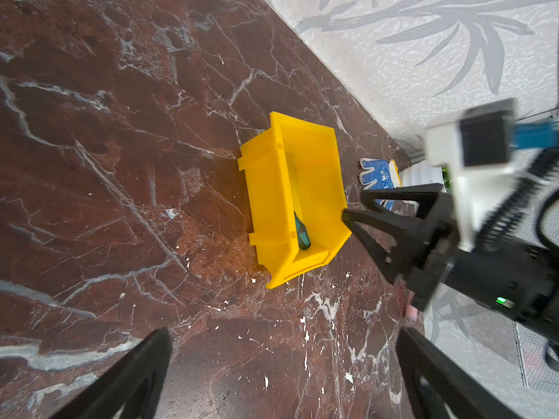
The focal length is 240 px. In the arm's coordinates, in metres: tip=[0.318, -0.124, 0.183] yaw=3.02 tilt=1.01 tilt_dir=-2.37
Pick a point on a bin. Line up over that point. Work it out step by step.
Bin: pixel (276, 156)
Spot straight below the gripper: (149, 304)
Gap right in the image: about 0.083 m
Gap up in the image: about 0.137 m
Image right, in the arm's axes = (cos(yaw), sin(yaw)) = (cos(3.02), sin(3.02)) = (-0.993, 0.121)
Image up, in the arm's axes = (-sin(yaw), cos(yaw)) = (-0.121, -0.993)
Move = gap right * image right + gap up * image up = 0.083 * (-0.993, 0.121) + 0.137 * (-0.121, -0.993) = (-0.099, -0.126) m
Goal = tip + move = (0.318, -0.124) + (-0.099, -0.126) = (0.219, -0.250) m
Length of the move = sqrt((-0.099)^2 + (-0.126)^2) = 0.160 m
Lined up to begin with (within 0.02 m)? 0.160 >= 0.02, so no
